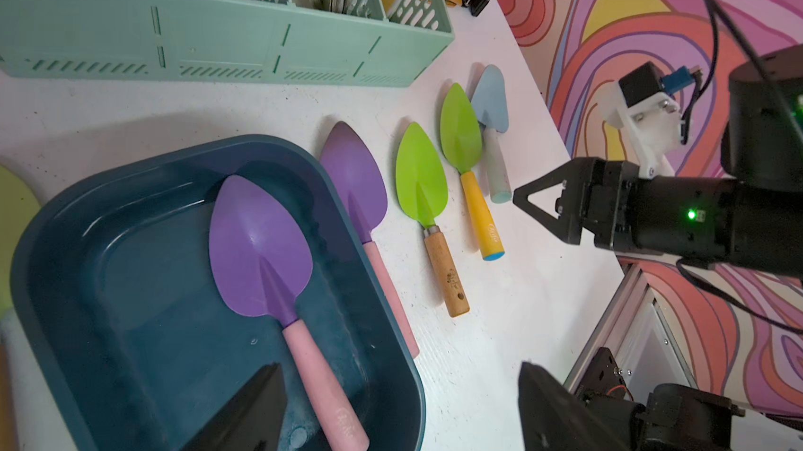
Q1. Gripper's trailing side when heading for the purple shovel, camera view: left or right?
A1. Right.

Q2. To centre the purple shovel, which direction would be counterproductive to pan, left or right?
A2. Right.

